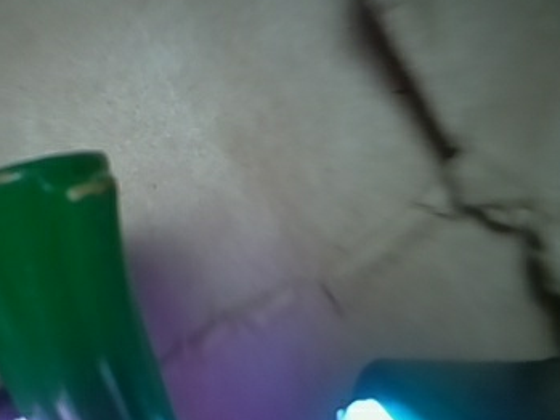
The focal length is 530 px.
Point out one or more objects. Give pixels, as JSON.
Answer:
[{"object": "smooth tapered carrot", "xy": [89, 366]}]

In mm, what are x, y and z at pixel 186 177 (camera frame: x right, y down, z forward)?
(-15, -5, 84)

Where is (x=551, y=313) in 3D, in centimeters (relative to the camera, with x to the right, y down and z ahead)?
(4.5, 1.7, 9.5)

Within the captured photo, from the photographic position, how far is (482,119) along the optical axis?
9.5 cm

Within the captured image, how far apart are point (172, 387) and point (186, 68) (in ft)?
0.168

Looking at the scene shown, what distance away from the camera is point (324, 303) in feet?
0.286

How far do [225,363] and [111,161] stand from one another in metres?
0.037

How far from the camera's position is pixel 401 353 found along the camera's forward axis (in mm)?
89

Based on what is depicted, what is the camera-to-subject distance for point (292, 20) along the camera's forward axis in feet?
0.294

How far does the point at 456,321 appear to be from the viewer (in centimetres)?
9.1

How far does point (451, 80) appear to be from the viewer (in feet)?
0.311

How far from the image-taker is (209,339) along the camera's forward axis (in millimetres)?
83

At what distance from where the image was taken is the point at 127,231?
8.2cm

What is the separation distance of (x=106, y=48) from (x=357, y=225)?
0.050 metres

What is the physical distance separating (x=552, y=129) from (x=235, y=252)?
2.30 inches
